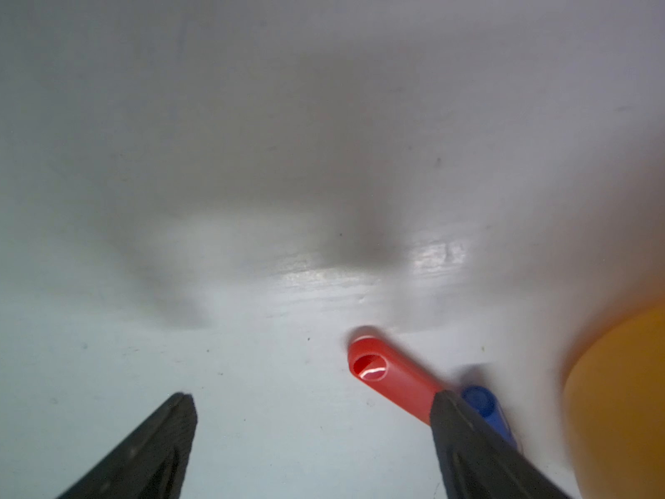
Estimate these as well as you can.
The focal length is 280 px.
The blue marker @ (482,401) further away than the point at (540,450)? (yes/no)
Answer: No.
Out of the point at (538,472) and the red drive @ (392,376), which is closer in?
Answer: the point at (538,472)
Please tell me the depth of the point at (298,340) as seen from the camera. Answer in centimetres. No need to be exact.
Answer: About 12 cm from the camera.
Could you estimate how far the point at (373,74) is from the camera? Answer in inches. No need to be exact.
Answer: 3 in from the camera.
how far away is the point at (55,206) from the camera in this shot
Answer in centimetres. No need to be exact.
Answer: Somewhere near 8 cm.
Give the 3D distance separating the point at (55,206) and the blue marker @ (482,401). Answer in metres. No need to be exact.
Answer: Straight line: 0.17 m.
